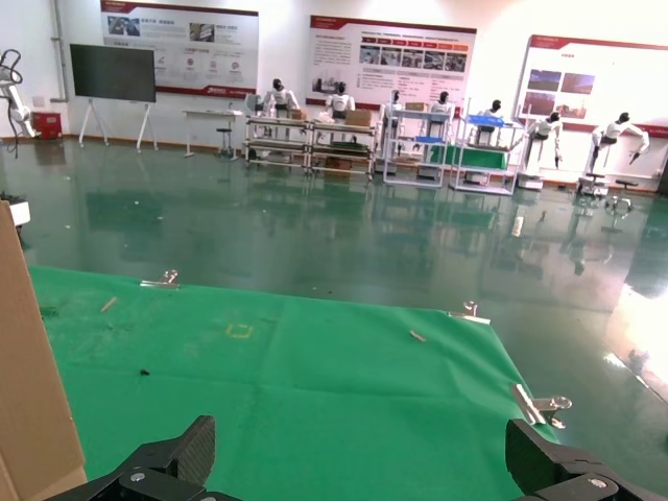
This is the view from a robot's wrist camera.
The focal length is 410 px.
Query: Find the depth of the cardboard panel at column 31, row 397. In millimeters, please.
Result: Roughly 305 millimeters from the viewpoint.
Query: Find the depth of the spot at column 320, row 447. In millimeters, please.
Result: Roughly 437 millimeters from the viewpoint.
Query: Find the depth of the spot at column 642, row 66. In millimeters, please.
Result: Roughly 5527 millimeters from the viewpoint.
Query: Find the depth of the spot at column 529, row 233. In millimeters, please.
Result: Roughly 4199 millimeters from the viewpoint.
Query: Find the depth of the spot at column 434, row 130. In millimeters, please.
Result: Roughly 5931 millimeters from the viewpoint.
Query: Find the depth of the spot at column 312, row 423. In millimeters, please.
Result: Roughly 471 millimeters from the viewpoint.
